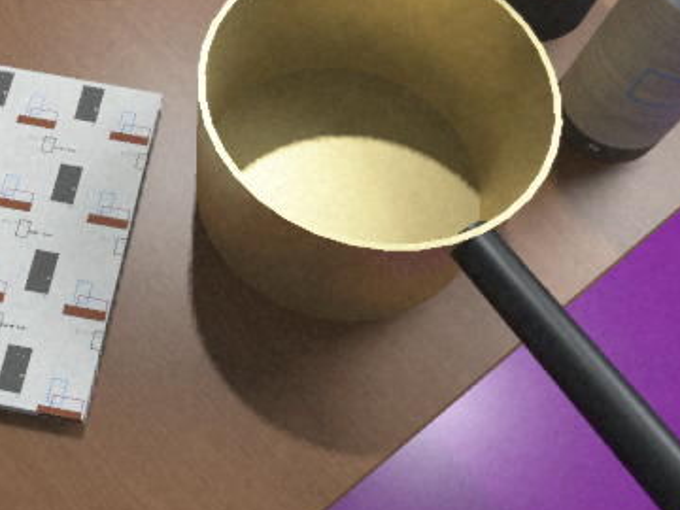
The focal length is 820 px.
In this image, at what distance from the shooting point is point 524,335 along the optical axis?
35.4 cm

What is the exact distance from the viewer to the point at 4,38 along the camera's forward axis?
477 mm

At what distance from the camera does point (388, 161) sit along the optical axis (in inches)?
19.14

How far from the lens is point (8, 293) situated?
0.401m

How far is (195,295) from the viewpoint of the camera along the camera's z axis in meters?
0.432

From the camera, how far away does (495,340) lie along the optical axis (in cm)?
45.6

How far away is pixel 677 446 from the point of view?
32.4 cm
